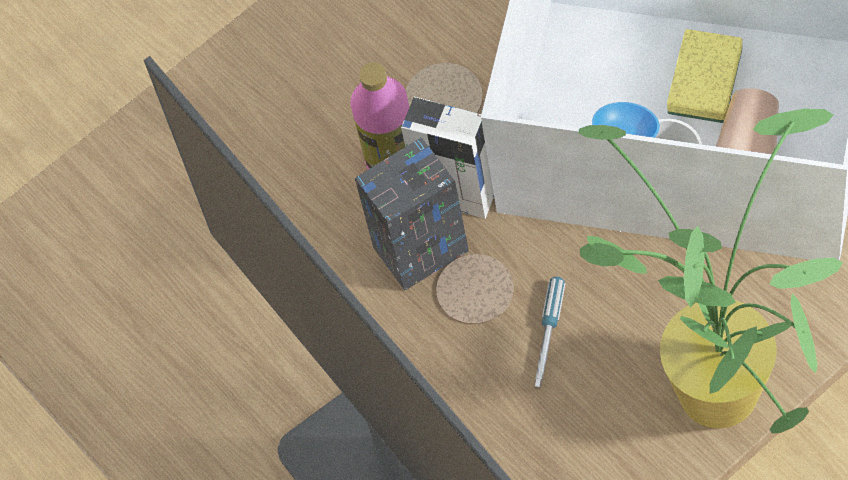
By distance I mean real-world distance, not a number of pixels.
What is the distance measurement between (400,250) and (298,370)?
7.38 inches

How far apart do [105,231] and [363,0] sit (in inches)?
17.03

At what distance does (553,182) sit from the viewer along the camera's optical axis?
9.281ft

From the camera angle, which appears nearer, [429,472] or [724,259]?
[429,472]

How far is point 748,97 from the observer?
2.880m

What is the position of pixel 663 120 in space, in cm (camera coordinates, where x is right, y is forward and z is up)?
(27.4, 285.7, 13.7)

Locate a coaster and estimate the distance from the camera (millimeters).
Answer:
(475,289), 2878 millimeters

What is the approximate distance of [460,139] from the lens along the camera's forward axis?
277.8 cm

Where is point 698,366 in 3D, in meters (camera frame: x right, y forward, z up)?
(0.295, 2.685, -0.136)

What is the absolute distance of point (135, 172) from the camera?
3005 millimetres

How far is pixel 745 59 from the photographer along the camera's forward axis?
2984mm

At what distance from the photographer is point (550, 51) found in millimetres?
3018

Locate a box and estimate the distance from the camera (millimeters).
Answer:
(412, 213), 2759 millimeters

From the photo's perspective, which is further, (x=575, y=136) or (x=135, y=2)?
(x=135, y=2)

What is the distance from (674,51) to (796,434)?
676 mm

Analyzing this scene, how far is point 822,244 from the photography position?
2816 millimetres

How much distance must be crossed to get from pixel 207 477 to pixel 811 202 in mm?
739

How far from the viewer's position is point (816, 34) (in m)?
2.981

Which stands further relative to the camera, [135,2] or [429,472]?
[135,2]
